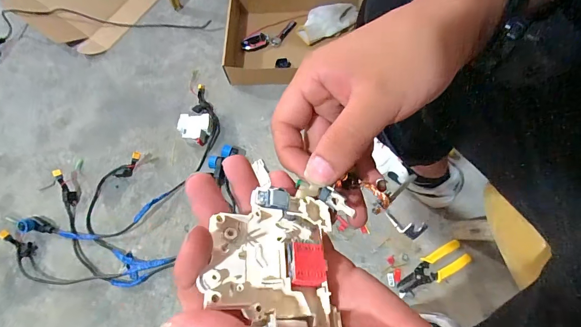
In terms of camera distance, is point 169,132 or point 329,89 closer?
point 329,89

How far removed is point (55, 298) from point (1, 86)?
0.558 metres

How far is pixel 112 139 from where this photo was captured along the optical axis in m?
0.850

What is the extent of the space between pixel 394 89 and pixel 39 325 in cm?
87.2

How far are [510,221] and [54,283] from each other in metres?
0.908

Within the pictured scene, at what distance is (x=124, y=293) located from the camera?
72.7 cm

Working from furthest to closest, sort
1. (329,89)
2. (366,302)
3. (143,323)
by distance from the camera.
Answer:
1. (143,323)
2. (329,89)
3. (366,302)

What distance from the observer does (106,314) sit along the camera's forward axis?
69.3 centimetres

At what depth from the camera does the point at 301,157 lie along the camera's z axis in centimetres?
19.8

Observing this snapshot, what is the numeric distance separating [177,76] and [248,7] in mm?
303

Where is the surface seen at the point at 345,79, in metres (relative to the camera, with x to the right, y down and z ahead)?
(0.032, -0.048, 0.187)

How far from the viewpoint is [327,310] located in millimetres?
162

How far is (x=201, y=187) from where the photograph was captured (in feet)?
0.577

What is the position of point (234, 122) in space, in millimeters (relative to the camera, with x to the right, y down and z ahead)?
(-144, -106, 859)

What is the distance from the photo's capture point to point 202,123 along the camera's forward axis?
2.736ft

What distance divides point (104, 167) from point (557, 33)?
0.914 metres

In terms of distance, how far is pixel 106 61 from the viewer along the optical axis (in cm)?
93.3

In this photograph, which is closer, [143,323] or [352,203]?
[352,203]

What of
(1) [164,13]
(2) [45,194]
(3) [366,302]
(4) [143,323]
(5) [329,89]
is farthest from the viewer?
(1) [164,13]

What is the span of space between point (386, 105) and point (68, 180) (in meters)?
0.869

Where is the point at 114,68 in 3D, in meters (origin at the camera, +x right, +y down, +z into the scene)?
(-0.476, -0.257, 0.906)

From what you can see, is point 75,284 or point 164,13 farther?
point 164,13

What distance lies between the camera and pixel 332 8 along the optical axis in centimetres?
92.8
